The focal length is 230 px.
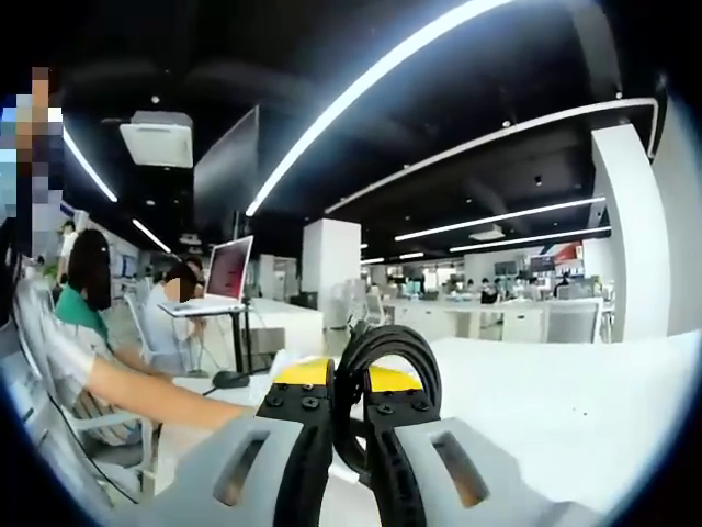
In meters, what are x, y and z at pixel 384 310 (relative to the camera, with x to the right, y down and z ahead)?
(0.531, 0.714, 3.415)

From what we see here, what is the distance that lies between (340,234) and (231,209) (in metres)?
4.44

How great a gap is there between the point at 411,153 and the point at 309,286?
338.7 cm

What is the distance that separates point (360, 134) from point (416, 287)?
10.603 feet

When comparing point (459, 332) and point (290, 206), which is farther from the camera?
point (290, 206)

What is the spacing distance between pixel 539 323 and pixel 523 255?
3635mm

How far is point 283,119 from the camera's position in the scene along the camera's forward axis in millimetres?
2235

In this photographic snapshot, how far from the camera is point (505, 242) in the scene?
15.629 ft

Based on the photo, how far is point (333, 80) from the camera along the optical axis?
171.6 cm

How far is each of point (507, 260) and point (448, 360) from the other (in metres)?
5.21

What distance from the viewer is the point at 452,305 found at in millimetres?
2820

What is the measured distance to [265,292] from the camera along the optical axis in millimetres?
5166

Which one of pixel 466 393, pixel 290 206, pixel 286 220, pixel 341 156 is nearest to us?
pixel 466 393

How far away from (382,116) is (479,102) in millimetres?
1116

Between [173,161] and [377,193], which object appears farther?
[377,193]

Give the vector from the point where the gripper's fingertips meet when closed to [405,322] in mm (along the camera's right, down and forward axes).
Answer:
(721, 721, 2772)

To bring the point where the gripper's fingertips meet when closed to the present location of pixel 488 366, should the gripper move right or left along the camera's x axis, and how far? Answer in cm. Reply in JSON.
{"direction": "right", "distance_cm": 43.0}

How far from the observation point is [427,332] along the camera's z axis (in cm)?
259.4

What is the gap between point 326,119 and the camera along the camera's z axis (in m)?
1.92

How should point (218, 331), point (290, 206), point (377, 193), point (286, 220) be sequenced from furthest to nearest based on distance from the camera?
point (286, 220), point (290, 206), point (377, 193), point (218, 331)

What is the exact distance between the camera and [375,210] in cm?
478.1

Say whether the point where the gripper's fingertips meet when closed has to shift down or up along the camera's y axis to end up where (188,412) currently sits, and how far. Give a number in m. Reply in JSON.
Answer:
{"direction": "down", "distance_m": 0.127}

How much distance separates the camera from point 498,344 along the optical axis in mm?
804

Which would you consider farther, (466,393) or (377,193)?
(377,193)

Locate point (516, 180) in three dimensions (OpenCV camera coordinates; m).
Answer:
(2.672, -1.312, 2.838)

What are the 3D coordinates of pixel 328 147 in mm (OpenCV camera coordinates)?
(-278, -1557, 2871)

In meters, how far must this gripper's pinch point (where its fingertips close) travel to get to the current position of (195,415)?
0.24
